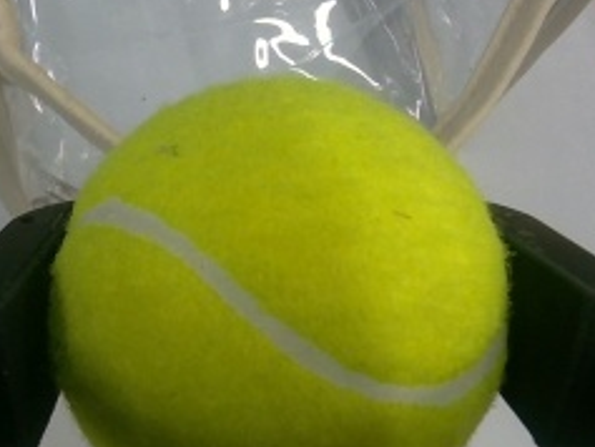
**Question:** Find the depth of the fuzzy yellow-green tennis ball near (279, 307).
**Answer:** ~6.4 cm.

**Question:** Estimate the distance from the camera to the surface at (375, 300).
**Answer:** ~6.6 cm.

**Question:** please estimate depth for the surface at (154, 69)
**Answer:** ~32.0 cm.

**Question:** What is the true 3D distance from the fuzzy yellow-green tennis ball near (279, 307) to the surface at (154, 69)?
**Answer:** ~28.8 cm.

**Question:** Please determine how far apart the surface at (151, 189) and the surface at (375, 300) are.
**Answer:** ~3.2 cm.

**Question:** So how far away from us is the surface at (151, 189) in this picture?
**Answer:** ~7.2 cm.

